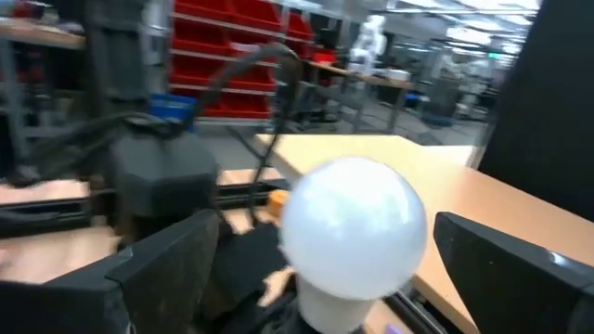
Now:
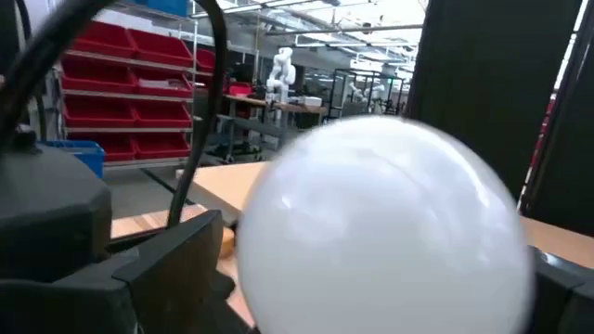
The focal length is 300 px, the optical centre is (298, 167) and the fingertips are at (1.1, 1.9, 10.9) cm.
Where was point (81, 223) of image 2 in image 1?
[206, 185]
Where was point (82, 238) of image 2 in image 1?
[206, 194]
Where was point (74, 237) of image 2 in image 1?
[202, 192]
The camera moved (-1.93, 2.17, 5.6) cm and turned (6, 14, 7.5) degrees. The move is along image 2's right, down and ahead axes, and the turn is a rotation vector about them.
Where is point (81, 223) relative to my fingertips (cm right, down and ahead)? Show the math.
Match in image 1: (206, 185)
Lens distortion: too large to triangulate
Estimated depth ≈ 11.5 cm
Right of the camera ≈ -8.5 cm
Down from the camera ≈ 2.2 cm
From the fingertips = (right, down, depth) - fingertips = (-8.5, 2.2, 11.5) - (1.1, 1.9, 10.9) = (-9.6, 0.3, 0.6) cm
Between the fingers? no
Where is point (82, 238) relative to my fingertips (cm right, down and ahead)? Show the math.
Match in image 1: (206, 194)
Lens distortion: too large to triangulate
Estimated depth ≈ 11.7 cm
Right of the camera ≈ -8.6 cm
Down from the camera ≈ 2.8 cm
From the fingertips = (right, down, depth) - fingertips = (-8.6, 2.8, 11.7) - (1.1, 1.9, 10.9) = (-9.7, 0.9, 0.8) cm
Between the fingers? no
